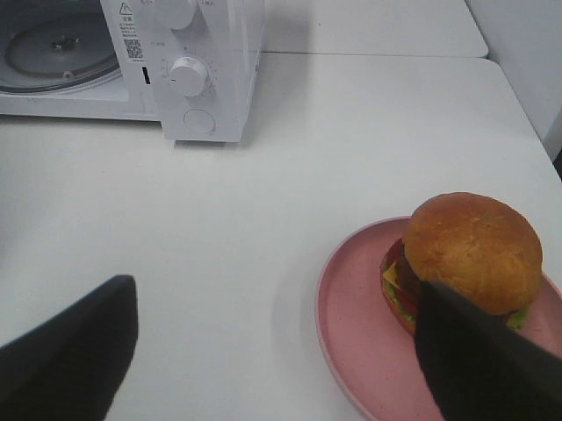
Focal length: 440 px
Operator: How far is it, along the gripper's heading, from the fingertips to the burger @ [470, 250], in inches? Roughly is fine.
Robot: approx. 5 inches
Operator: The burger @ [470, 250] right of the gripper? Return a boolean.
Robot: true
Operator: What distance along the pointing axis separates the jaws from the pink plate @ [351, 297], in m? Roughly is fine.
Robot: approx. 0.21 meters
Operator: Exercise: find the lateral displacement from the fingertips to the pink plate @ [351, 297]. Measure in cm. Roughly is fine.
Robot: right 6 centimeters
